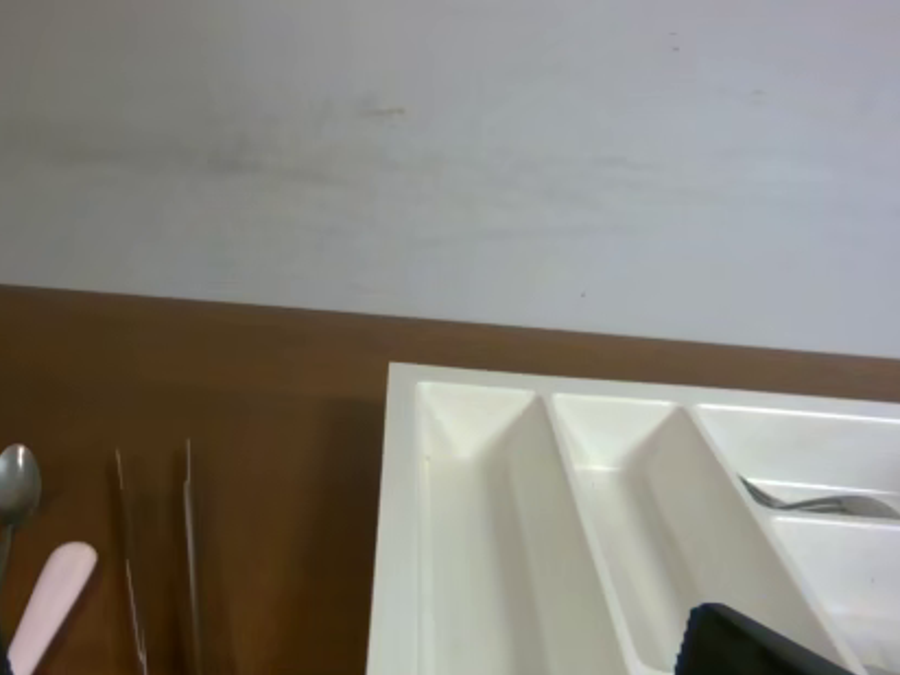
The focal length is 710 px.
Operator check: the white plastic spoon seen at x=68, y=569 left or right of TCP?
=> left
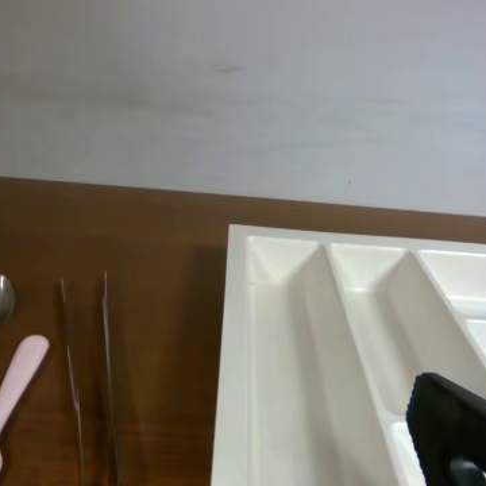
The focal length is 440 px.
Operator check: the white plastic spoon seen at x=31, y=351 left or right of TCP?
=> left
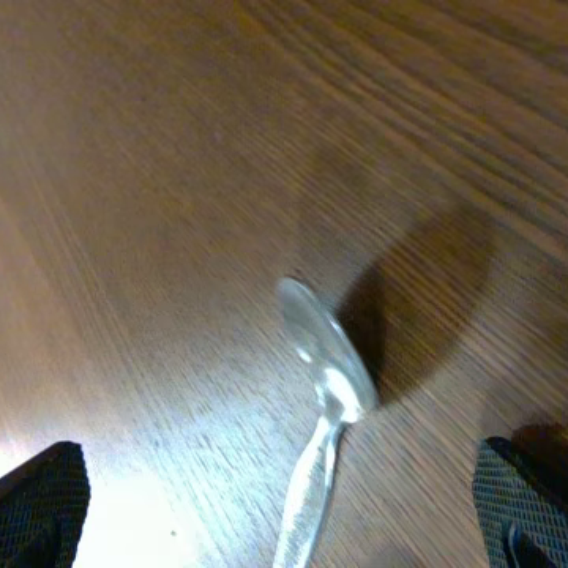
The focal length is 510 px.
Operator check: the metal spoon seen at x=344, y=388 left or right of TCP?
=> right
